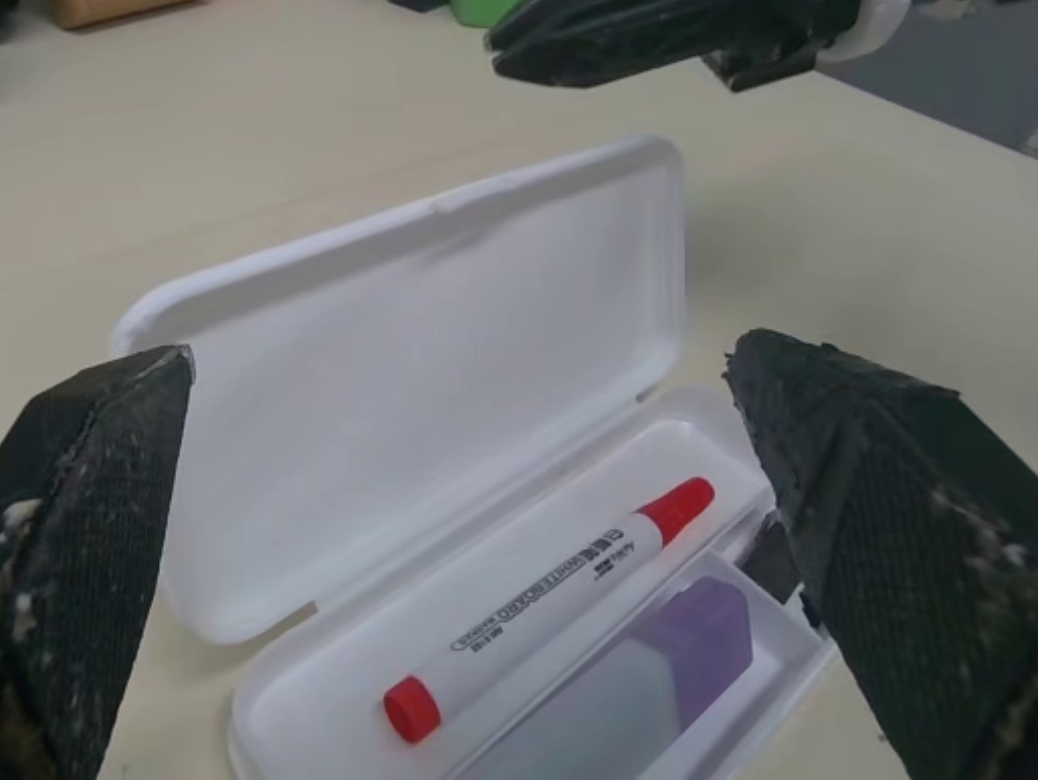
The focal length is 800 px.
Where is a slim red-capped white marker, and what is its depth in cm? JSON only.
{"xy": [507, 637], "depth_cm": 22.3}
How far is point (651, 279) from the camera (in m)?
0.291
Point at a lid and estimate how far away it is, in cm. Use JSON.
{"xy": [404, 364], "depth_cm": 22.5}
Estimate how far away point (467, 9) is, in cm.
65.7
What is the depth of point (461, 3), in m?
0.657
